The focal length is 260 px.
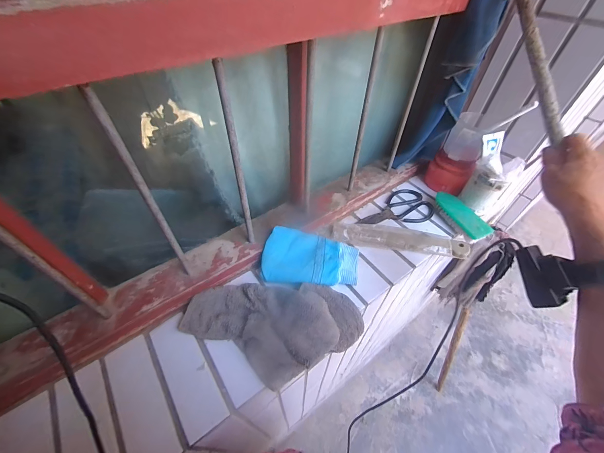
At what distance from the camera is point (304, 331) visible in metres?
0.396

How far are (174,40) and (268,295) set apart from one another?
1.157ft

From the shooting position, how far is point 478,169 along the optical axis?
22.02 inches

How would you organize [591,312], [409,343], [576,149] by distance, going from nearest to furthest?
[591,312], [576,149], [409,343]

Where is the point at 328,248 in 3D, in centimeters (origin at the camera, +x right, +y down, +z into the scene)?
(5.4, 4.3, 53.0)

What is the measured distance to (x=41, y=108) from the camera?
94.6 cm

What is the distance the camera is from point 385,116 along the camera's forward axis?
653 mm

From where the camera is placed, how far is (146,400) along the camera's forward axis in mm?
617

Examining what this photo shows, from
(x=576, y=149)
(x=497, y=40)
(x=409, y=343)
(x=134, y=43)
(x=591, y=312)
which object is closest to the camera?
(x=134, y=43)

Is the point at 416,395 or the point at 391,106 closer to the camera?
the point at 391,106

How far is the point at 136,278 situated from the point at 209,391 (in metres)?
0.231

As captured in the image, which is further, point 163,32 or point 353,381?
point 353,381

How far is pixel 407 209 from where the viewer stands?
2.077 ft

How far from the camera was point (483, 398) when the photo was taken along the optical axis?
1452mm

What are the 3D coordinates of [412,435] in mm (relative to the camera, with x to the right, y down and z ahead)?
(557, 1056, 1330)

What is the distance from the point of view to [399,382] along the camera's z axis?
146.8cm

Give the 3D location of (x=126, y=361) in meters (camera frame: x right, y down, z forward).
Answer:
(-0.417, 0.319, 0.625)

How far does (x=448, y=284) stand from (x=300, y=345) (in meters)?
0.743

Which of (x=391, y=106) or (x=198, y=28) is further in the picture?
(x=391, y=106)

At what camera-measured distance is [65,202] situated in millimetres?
814

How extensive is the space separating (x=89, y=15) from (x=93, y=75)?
0.042m

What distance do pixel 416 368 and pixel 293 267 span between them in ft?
4.724

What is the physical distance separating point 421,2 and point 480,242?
658 mm
